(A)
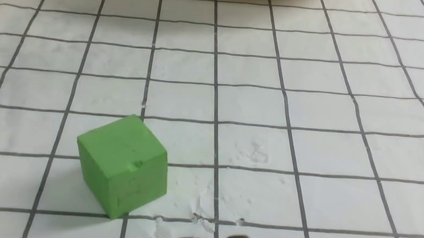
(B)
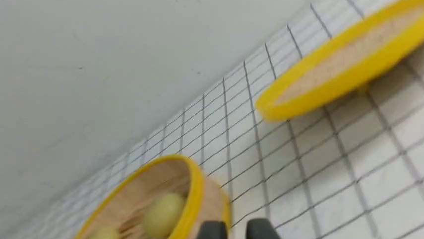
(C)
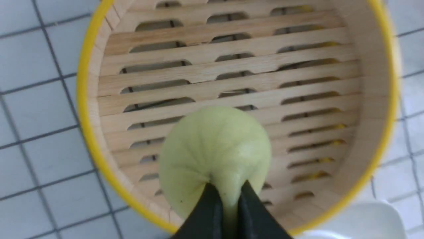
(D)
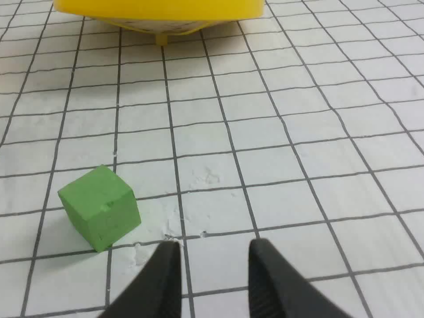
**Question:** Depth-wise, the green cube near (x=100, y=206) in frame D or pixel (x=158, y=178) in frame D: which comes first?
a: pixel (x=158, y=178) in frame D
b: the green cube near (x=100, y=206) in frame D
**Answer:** b: the green cube near (x=100, y=206) in frame D

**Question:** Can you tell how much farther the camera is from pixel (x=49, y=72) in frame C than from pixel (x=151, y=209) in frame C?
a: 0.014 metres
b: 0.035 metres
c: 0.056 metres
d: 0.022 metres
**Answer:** b: 0.035 metres

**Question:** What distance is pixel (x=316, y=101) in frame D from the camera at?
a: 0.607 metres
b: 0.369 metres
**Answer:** b: 0.369 metres

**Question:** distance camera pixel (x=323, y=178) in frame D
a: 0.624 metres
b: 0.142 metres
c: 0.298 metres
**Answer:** c: 0.298 metres

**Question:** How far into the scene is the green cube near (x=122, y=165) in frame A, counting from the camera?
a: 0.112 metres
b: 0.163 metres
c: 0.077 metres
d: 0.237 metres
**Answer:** d: 0.237 metres

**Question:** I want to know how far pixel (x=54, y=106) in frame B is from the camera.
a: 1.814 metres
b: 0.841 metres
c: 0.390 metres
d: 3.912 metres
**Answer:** b: 0.841 metres

